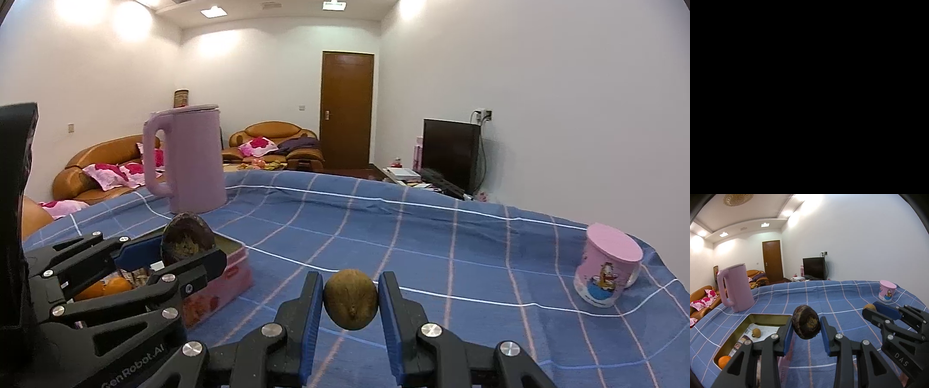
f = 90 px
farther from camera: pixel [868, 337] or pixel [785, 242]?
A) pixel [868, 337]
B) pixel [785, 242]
B

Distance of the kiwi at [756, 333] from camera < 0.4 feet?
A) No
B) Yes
A

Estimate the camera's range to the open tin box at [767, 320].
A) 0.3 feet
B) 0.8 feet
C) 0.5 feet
B

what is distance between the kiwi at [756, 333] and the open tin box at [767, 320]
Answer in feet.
0.2 feet

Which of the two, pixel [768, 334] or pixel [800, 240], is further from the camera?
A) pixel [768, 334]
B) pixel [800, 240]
B

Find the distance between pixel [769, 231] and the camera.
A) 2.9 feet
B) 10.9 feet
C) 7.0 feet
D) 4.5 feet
B

